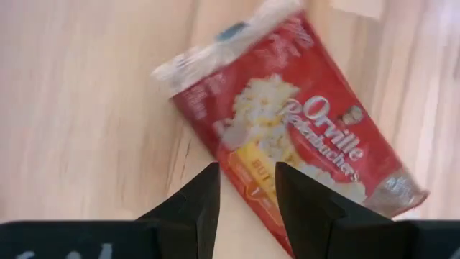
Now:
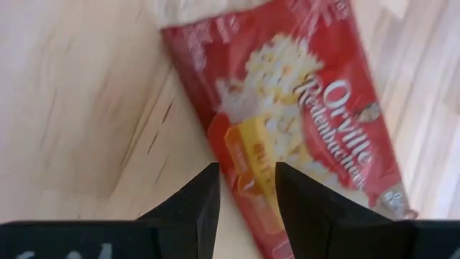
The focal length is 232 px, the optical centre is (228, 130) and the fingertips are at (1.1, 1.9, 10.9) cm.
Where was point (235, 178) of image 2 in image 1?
[243, 187]
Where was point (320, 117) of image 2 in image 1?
[305, 129]
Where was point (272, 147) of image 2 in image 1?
[268, 160]
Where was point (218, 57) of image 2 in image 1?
[212, 106]
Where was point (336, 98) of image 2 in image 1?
[316, 110]
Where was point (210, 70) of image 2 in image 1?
[209, 117]
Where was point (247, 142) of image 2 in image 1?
[246, 161]
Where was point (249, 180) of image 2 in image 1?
[255, 187]
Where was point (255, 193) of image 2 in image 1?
[261, 196]
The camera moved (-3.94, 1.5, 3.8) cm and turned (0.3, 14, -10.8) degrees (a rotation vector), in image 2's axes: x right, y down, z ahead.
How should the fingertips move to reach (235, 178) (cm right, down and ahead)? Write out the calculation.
Same point in image 1: (243, 187)
Lens distortion: small
Without the rotation = (243, 187) rotated by (-0.3, -14, 10.8) degrees = (175, 186)
Shift in x = 175 - 235 = -60 px
Pixels from centre = 175 - 228 = -53 px
Depth = (focal length × move right - pixels from centre × move ahead) / shift = (232 × (-3.94) - (-53) × 3.8) / (-60) = (-914.08 - (-201.4)) / (-60) = -712.68 / (-60) = 11.9 cm
Right of the camera = (x - centre x) × depth / focal length = (235 - 228) × 11.9 / 232 = 0.4 cm
Down from the camera = (y - centre y) × depth / focal length = (178 - 130) × 11.9 / 232 = 2.5 cm
From the fingertips = (right, down, depth) - fingertips = (0.4, 2.5, 11.9) - (1.1, 1.9, 10.9) = (-0.7, 0.6, 1.0) cm
Between the fingers? maybe
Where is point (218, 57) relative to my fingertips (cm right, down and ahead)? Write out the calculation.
Same point in image 1: (212, 106)
Lens distortion: small
Without the rotation = (212, 106) rotated by (-0.3, -14, 10.8) degrees = (158, 98)
Shift in x = 158 - 218 = -60 px
Pixels from centre = 158 - 228 = -70 px
Depth = (focal length × move right - pixels from centre × move ahead) / shift = (232 × (-3.94) - (-70) × 3.8) / (-60) = (-914.08 - (-266)) / (-60) = -648.08 / (-60) = 10.8 cm
Right of the camera = (x - centre x) × depth / focal length = (218 - 228) × 10.8 / 232 = -0.5 cm
Down from the camera = (y - centre y) × depth / focal length = (57 - 130) × 10.8 / 232 = -3.4 cm
From the fingertips = (right, down, depth) - fingertips = (-0.5, -3.4, 10.8) - (1.1, 1.9, 10.9) = (-1.6, -5.3, -0.1) cm
Between the fingers? no
